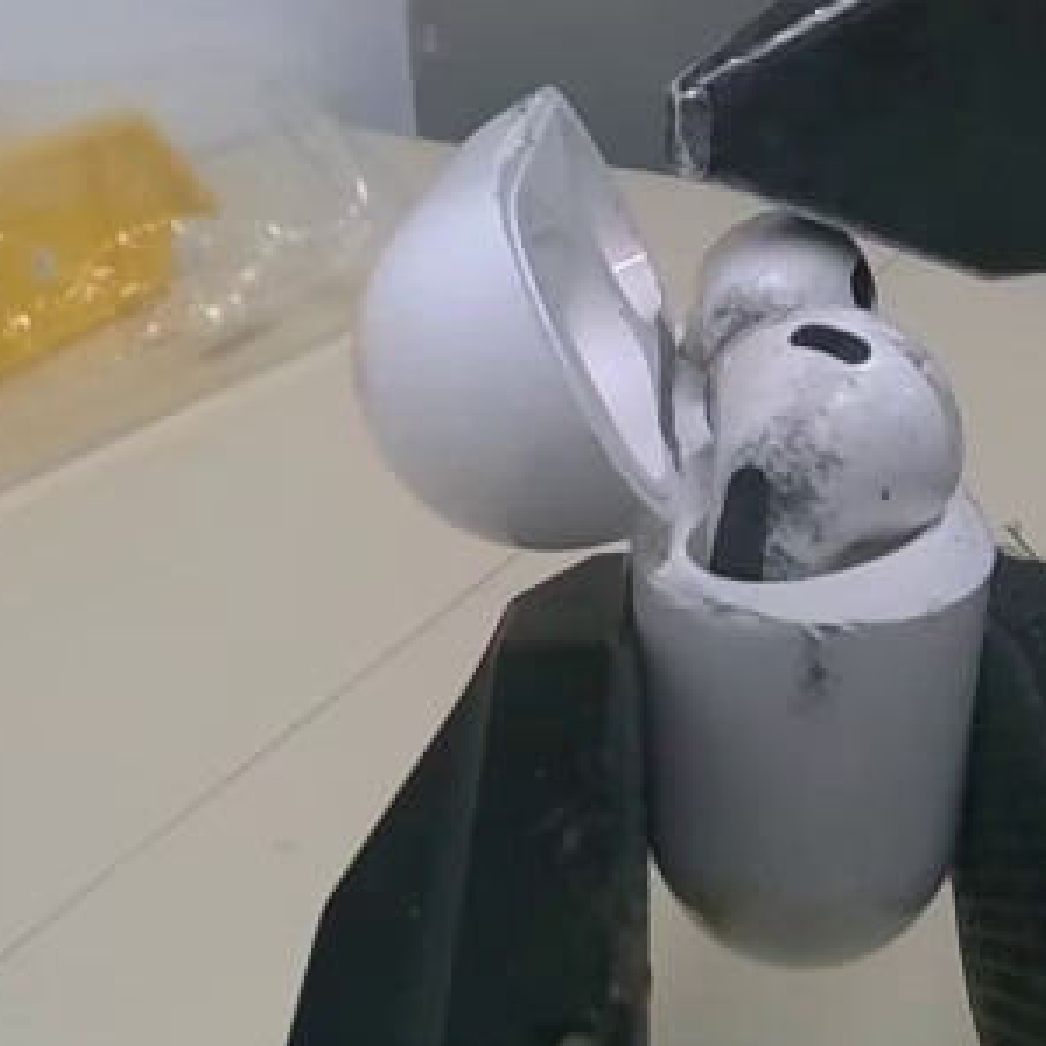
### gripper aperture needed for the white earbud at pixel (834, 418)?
13 millimetres

